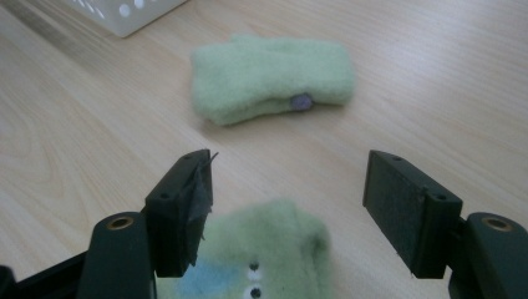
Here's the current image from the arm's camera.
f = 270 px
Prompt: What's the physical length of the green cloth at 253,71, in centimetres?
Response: 11.1 cm

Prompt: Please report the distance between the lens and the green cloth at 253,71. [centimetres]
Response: 17.6 cm

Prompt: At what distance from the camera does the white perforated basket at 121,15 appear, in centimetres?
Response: 22.3 cm

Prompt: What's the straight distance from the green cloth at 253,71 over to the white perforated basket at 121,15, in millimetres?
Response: 135 mm

